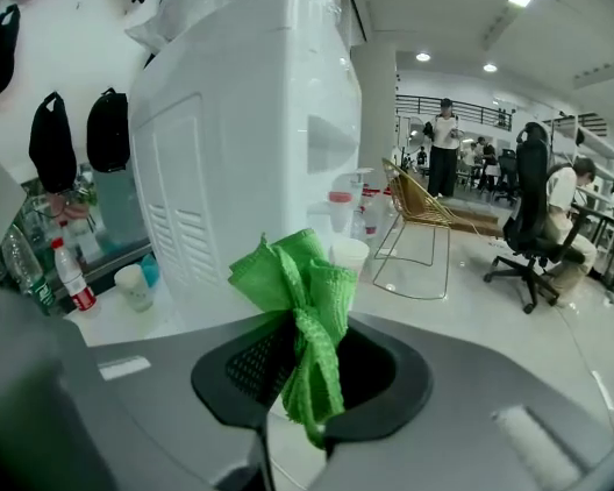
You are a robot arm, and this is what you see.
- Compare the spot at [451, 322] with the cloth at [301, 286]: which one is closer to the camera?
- The cloth at [301, 286].
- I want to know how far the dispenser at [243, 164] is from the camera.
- ~104 mm.
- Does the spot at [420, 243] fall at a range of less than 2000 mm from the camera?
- Yes.
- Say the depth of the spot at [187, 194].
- ~139 mm.
